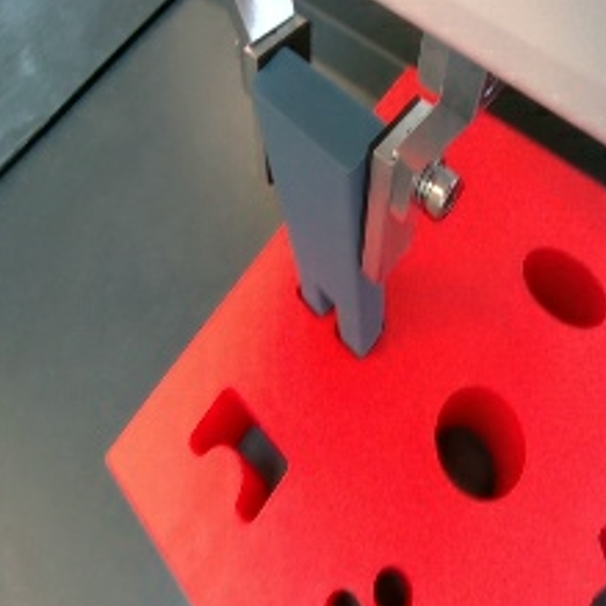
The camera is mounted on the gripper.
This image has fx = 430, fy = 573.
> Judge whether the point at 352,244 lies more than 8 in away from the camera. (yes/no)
No
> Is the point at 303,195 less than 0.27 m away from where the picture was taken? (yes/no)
Yes
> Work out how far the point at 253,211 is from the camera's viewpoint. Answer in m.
I'd estimate 0.294 m.
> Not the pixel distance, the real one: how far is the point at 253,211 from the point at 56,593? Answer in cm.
Roughly 19.9 cm in a straight line.
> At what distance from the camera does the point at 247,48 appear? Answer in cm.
Depth: 12.3 cm.
